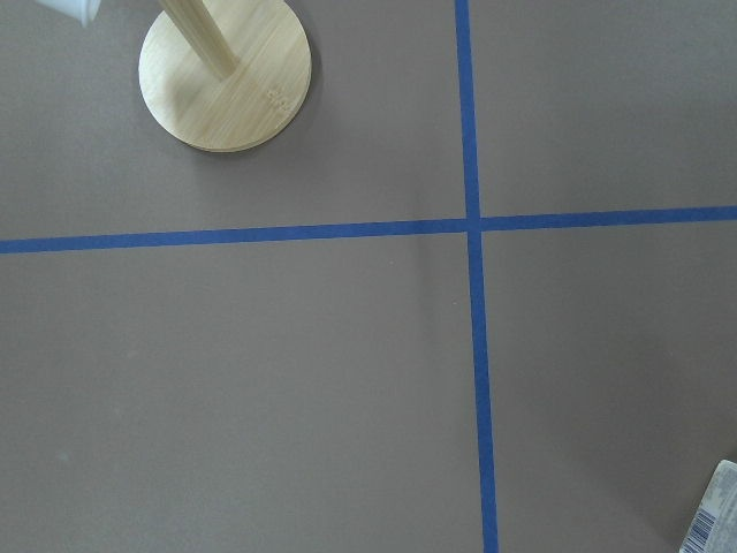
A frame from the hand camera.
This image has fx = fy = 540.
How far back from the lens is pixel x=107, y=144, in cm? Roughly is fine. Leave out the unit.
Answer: 40
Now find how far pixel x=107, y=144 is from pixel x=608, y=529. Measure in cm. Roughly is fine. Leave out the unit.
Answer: 45
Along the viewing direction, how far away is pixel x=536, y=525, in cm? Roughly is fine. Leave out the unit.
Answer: 36
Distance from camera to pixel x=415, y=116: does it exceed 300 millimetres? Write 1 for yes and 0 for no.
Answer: 1
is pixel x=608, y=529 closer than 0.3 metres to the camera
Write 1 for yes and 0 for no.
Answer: 0
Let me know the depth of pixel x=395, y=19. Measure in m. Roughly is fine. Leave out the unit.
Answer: 0.39
